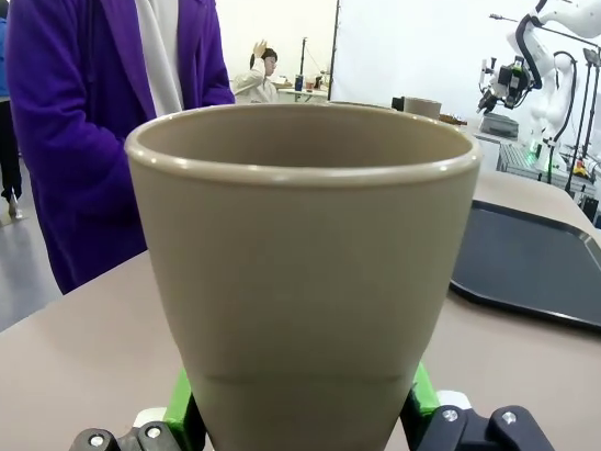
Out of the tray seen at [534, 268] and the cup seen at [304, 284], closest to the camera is the cup.
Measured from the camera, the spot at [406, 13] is 305.9cm away.
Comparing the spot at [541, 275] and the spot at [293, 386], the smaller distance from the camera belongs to the spot at [293, 386].
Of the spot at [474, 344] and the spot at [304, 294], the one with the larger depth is the spot at [474, 344].
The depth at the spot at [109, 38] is 50.3cm.
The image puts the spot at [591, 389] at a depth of 24.3cm.
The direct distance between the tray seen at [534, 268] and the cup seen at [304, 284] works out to 48.3cm.
